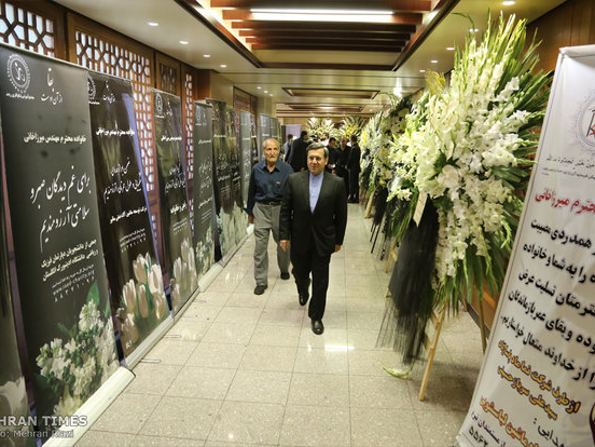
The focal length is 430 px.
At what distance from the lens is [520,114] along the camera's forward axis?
2.16 m

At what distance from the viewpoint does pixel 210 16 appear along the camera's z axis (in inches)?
194

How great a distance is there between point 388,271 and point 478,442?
3.35 meters

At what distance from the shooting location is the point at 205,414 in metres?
2.64

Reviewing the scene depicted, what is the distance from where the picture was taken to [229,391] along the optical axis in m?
2.87

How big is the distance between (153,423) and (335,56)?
23.7 feet

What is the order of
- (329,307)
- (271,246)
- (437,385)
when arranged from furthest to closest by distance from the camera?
(271,246) > (329,307) > (437,385)

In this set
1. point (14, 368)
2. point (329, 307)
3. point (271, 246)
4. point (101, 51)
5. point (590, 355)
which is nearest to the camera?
point (590, 355)

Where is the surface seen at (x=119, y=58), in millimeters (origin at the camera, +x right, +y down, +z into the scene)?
(-2333, -2150, 5649)

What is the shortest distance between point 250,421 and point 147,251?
1578 millimetres

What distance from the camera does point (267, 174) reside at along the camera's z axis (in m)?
4.81

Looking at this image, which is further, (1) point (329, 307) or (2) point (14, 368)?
(1) point (329, 307)

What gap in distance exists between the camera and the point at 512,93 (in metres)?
2.30

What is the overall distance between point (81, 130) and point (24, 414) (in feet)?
4.96

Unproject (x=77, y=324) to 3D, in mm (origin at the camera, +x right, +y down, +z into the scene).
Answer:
(-1278, 584, 2508)

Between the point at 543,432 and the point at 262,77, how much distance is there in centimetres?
892

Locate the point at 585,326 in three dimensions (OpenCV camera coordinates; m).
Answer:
(1.13, 0.40, 1.67)

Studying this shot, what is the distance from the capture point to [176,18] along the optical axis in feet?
15.5

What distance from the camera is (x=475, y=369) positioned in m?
3.17

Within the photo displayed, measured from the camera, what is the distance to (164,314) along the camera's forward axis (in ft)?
12.2

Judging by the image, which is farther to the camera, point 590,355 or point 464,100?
point 464,100

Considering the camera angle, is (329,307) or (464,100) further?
(329,307)

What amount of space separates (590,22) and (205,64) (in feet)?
20.3
